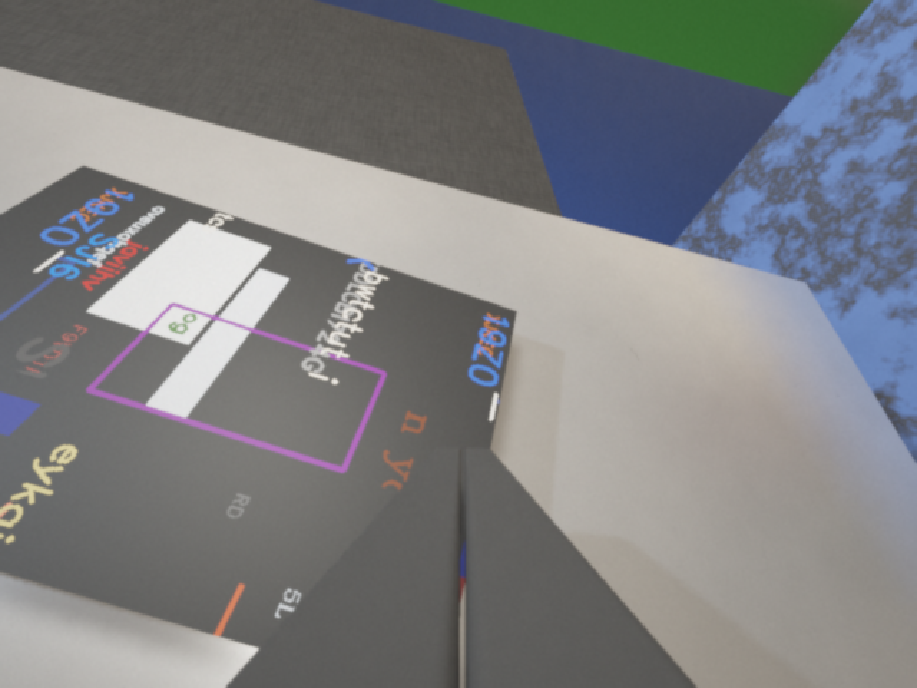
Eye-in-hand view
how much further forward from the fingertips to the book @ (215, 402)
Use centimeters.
1.1 centimeters.
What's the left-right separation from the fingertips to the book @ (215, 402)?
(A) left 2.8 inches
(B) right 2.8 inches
A
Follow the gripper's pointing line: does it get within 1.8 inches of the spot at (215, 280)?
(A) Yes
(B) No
B
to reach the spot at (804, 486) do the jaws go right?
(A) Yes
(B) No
A
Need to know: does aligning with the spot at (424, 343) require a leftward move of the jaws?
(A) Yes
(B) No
A
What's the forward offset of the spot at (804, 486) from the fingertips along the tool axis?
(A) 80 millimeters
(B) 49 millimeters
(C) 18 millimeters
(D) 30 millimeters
B
